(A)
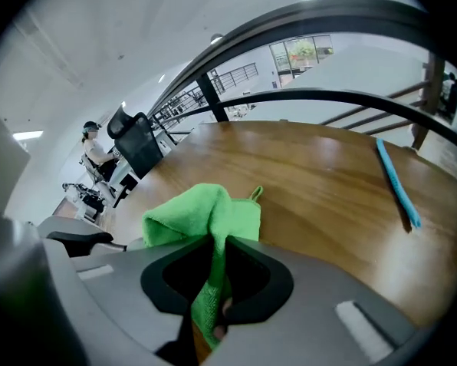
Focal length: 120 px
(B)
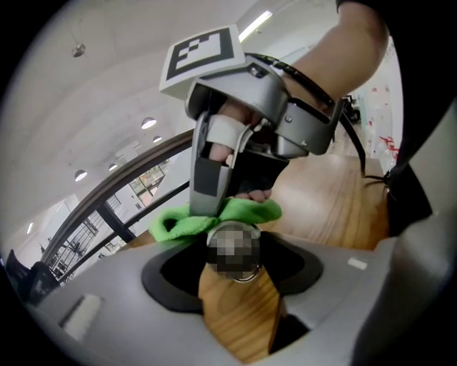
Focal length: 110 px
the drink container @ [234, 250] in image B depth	2.4 inches
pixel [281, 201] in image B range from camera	10.6 inches
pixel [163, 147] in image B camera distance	16.9 inches
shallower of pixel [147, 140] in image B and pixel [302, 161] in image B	pixel [302, 161] in image B
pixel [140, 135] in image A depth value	27.7 inches
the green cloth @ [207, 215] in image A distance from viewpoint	4.2 inches
